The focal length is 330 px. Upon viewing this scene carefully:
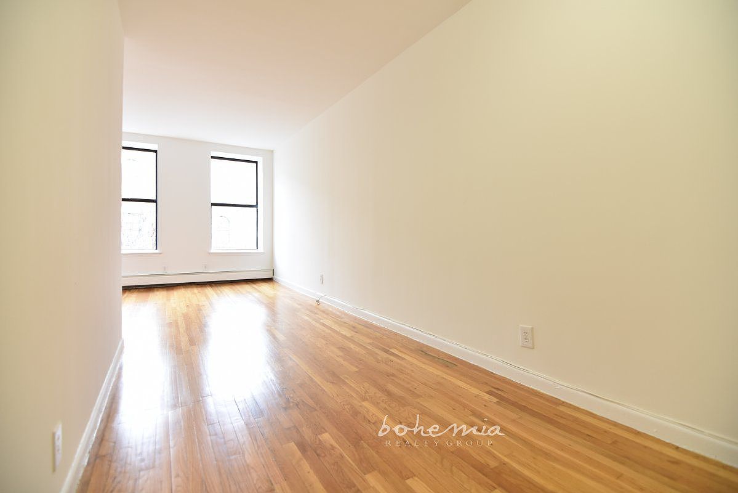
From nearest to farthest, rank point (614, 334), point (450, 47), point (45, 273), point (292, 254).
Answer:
point (45, 273) → point (614, 334) → point (450, 47) → point (292, 254)

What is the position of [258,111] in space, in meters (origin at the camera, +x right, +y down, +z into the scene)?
(-1.54, -1.88, 4.66)

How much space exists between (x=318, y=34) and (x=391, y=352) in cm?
271

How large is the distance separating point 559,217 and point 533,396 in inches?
40.6

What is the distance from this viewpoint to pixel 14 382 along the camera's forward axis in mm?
787

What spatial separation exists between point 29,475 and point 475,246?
2.31 meters

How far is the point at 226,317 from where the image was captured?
374cm

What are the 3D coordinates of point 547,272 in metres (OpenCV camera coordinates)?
(1.04, 0.15, 1.95)

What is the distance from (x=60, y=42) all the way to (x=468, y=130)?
2.22m

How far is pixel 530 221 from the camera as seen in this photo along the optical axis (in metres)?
2.04

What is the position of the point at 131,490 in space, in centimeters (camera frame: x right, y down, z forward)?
(-84, 86, 117)

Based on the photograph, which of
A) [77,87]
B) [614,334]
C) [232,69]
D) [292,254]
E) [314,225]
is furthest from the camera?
[292,254]

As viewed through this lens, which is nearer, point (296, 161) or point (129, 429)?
point (129, 429)

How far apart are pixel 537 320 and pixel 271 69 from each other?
338 centimetres

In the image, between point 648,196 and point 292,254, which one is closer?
point 648,196

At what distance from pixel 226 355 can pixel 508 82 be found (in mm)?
2780

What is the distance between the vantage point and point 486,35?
2303 millimetres

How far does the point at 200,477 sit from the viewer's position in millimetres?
1236

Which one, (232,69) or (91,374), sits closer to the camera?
(91,374)

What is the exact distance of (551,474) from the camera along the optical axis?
1.27 metres

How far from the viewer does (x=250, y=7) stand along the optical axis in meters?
2.50

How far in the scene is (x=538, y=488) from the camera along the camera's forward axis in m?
1.20

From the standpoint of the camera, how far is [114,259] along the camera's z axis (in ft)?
7.74
